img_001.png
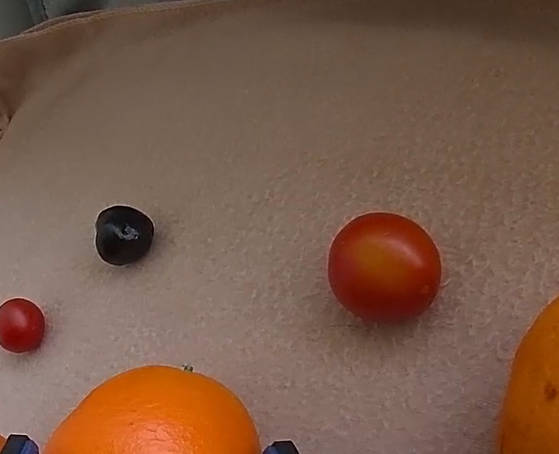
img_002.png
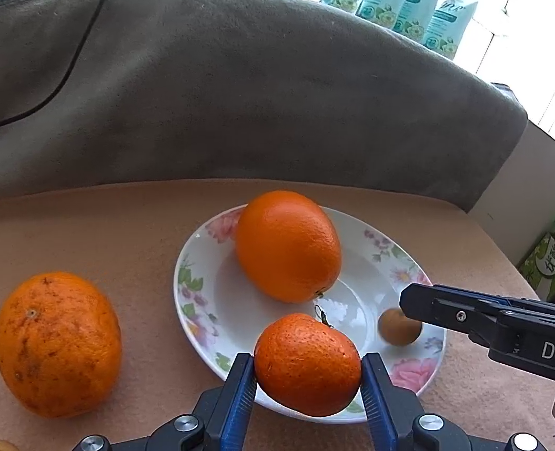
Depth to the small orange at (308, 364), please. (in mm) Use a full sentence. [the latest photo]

The range from the camera to the small orange at (308, 364) is 93 millimeters.

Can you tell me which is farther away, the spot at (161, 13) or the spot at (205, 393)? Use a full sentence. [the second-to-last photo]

Out of the spot at (161, 13) and the spot at (205, 393), the one further from the camera is the spot at (161, 13).

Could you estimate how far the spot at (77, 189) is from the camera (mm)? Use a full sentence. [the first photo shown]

Looking through the camera, the spot at (77, 189) is about 234 millimeters away.

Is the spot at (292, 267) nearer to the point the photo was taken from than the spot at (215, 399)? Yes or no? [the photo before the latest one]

No

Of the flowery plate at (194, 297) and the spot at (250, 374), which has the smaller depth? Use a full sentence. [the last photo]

Comparing the flowery plate at (194, 297) with the spot at (250, 374), the nearer to the camera is the spot at (250, 374).

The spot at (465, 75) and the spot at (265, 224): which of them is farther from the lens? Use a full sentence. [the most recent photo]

Between the spot at (465, 75) and the spot at (265, 224), the object deeper in the scene is the spot at (465, 75).

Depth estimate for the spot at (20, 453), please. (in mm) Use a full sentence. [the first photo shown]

The depth of the spot at (20, 453) is 88 millimeters.

